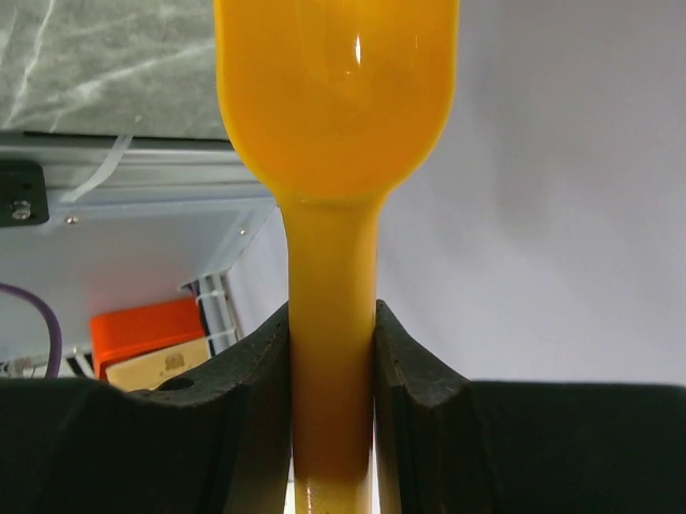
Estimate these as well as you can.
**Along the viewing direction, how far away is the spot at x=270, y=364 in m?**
0.087 m

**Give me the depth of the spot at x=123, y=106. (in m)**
0.245 m

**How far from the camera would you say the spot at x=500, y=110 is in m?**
0.208 m

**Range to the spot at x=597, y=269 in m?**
0.180 m

